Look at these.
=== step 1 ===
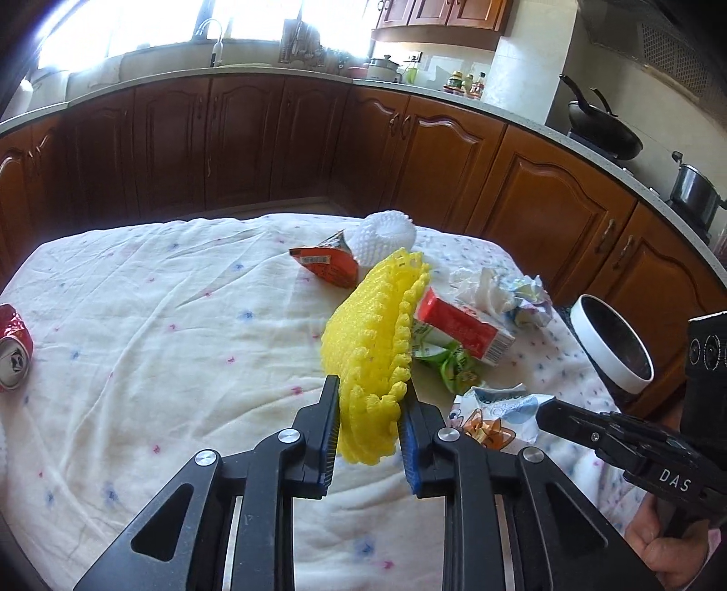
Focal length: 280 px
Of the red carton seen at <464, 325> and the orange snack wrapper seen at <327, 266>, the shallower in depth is the red carton.
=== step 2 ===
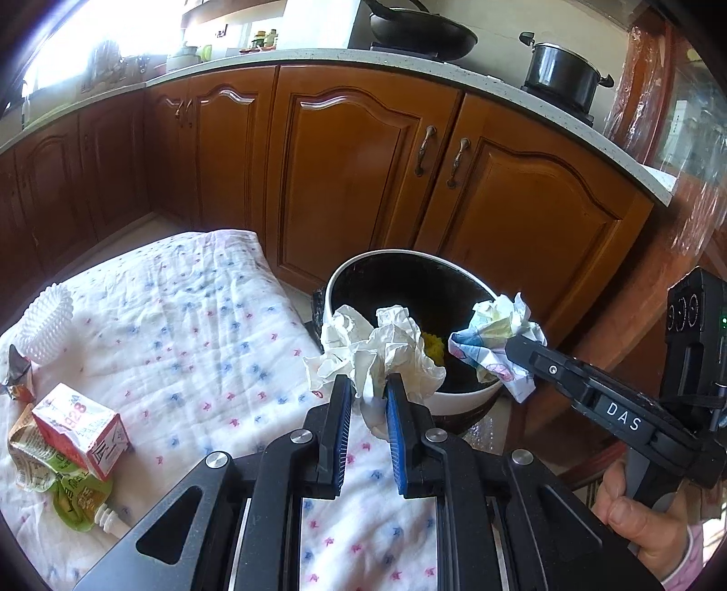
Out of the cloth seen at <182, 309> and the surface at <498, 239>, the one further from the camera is the surface at <498, 239>.
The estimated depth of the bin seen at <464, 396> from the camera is 0.196 m.
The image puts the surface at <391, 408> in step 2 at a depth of 0.092 m.
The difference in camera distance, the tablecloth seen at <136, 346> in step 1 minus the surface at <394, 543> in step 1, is 0.047 m.
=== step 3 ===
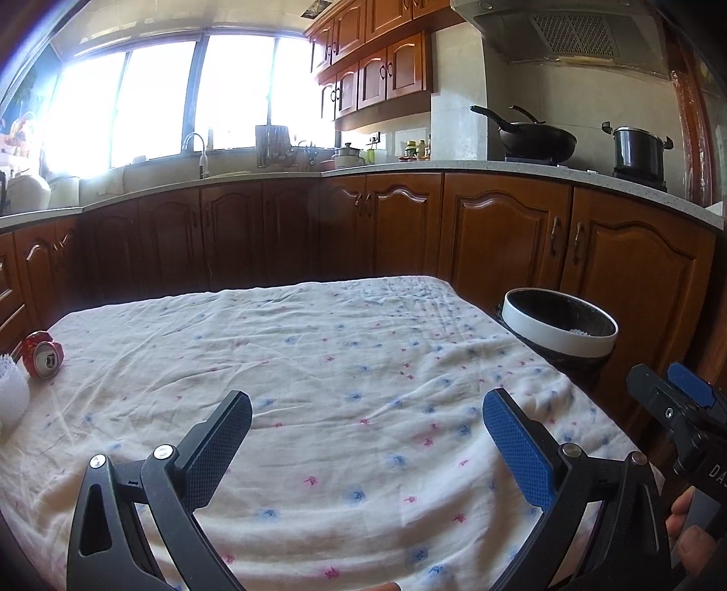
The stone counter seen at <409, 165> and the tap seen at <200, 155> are 1.412 m apart.
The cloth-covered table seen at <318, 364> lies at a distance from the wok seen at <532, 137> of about 0.989 m.
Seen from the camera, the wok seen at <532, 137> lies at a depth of 0.705 m.
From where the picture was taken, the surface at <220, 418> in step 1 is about 0.160 m away.
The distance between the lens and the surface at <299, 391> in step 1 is 0.192 m.
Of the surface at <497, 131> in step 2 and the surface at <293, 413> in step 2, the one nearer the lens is the surface at <293, 413> in step 2.
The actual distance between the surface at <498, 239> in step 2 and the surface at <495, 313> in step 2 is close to 0.441 m.
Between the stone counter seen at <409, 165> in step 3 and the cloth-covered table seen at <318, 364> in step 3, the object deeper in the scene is the stone counter.
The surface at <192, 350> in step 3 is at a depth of 0.293 m.
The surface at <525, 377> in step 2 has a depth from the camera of 0.156 m.
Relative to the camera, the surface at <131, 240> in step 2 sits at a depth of 0.968 m.
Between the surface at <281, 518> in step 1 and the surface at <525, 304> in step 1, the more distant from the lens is the surface at <525, 304> in step 1.
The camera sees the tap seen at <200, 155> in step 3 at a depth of 1.398 m.
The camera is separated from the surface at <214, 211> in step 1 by 1.166 m.
